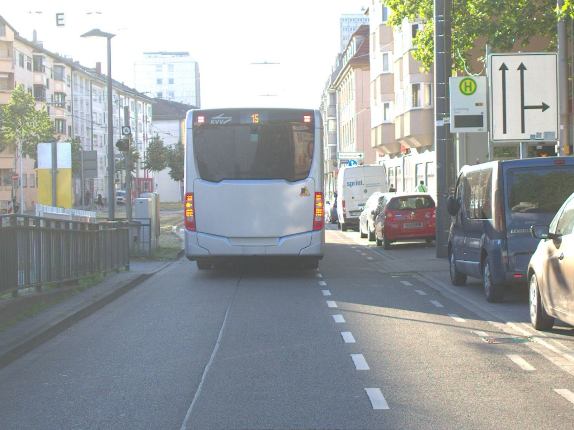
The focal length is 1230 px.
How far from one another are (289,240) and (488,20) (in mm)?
21886

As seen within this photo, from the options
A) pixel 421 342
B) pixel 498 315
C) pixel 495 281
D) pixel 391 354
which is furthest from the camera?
pixel 495 281

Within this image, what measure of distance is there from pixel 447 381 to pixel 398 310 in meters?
6.24

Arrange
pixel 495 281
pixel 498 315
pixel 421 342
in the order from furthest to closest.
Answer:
pixel 495 281
pixel 498 315
pixel 421 342

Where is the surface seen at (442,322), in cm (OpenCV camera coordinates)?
(186, 128, 1474)

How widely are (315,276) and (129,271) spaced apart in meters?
3.42

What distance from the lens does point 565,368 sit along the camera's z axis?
10813mm

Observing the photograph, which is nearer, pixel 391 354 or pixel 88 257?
pixel 391 354

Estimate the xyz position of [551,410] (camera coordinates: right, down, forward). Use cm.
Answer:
(190, 140, 882)

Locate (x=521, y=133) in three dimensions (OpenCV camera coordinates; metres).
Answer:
(4.25, -1.47, 22.23)

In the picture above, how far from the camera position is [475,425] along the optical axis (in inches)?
321

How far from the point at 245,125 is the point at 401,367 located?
1125 cm

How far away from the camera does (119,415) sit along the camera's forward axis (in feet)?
27.9

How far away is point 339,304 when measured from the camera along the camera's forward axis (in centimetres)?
1725

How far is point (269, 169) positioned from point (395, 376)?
37.7 feet

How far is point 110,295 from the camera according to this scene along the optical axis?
17480 millimetres

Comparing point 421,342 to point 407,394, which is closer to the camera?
point 407,394

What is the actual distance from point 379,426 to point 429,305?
29.4ft

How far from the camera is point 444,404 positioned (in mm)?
9016

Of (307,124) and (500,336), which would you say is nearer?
(500,336)

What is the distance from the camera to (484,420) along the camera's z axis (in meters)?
8.32

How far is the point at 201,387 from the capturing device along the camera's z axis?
9.84 meters

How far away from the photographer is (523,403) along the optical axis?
9.10 m
